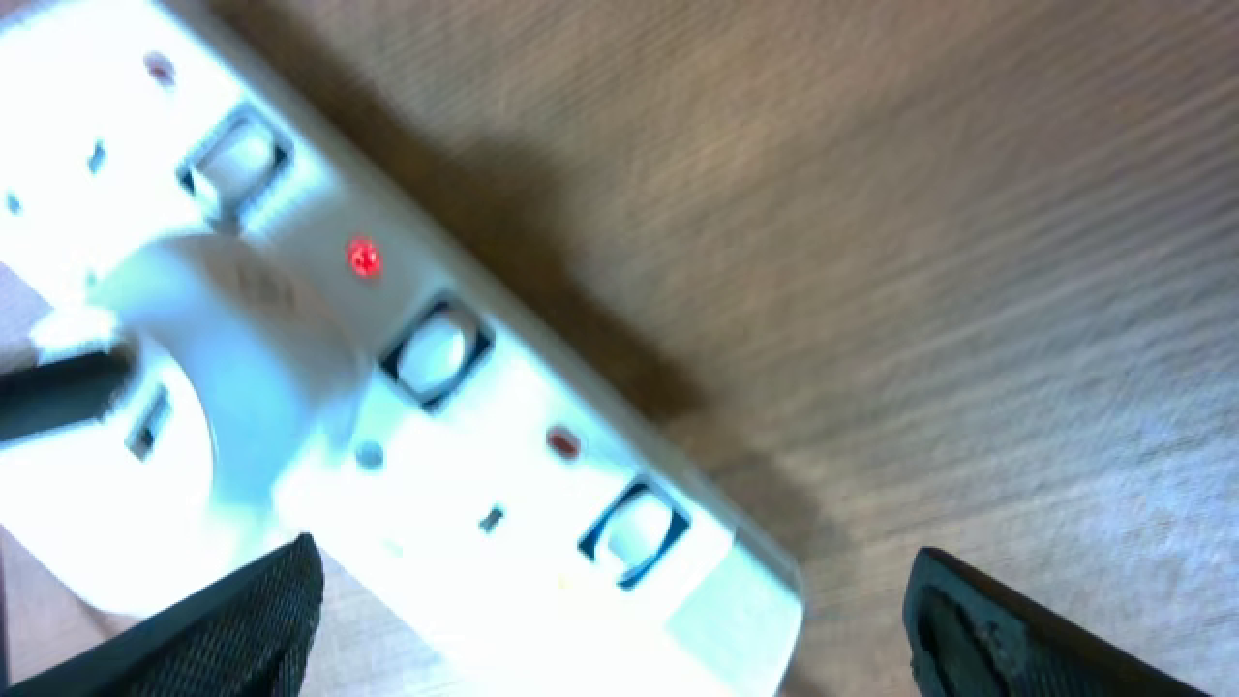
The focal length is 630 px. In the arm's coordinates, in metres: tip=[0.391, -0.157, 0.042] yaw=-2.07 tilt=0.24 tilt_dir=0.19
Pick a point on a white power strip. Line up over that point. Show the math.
White power strip: at (513, 512)
Going straight down, the gripper lands at: (632, 503)
Offset right in the image ≈ -0.023 m
Offset up in the image ≈ -0.004 m
Image right, in the arm's axes = (cos(yaw), sin(yaw)) = (cos(-2.07), sin(-2.07)) = (-0.479, -0.878)
Image up, in the arm's axes = (-sin(yaw), cos(yaw)) = (0.878, -0.479)
Move = offset right * image right + offset up * image up = -0.023 * (-0.479, -0.878) + (-0.004) * (0.878, -0.479) = (0.008, 0.022) m
Target = tip + move = (0.391, -0.157) + (0.008, 0.022) = (0.399, -0.135) m
Length of the move = sqrt(0.008^2 + 0.022^2) = 0.023 m
Lined up before the move (within 0.02 m)? 0.023 >= 0.02, so no
